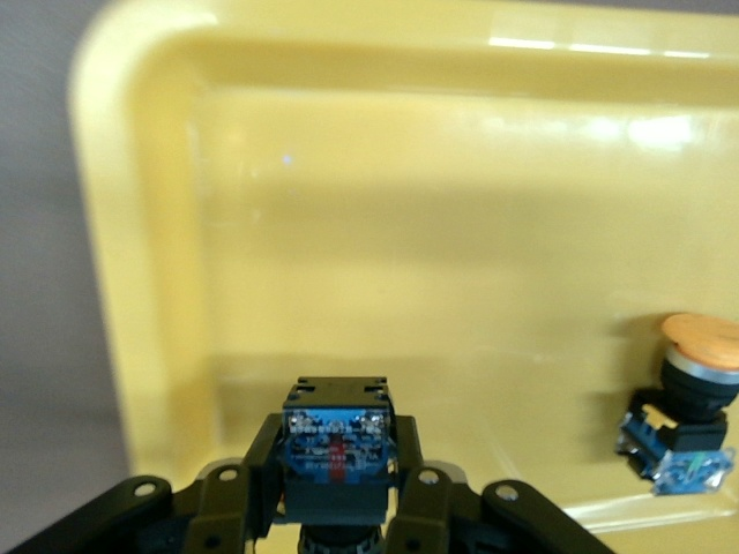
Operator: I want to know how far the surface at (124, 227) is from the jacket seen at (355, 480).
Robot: not in view
Operator: Work out how far the surface at (627, 262) is from the camera's viewpoint.
Robot: approximately 20 centimeters
Operator: nearer the camera? the surface at (721, 169) or the dark-bodied button
Robot: the dark-bodied button
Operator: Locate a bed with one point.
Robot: not in frame
Operator: Locate the yellow-orange capped button and estimate the distance from the camera (centimeters).
Robot: (687, 398), 19 centimeters
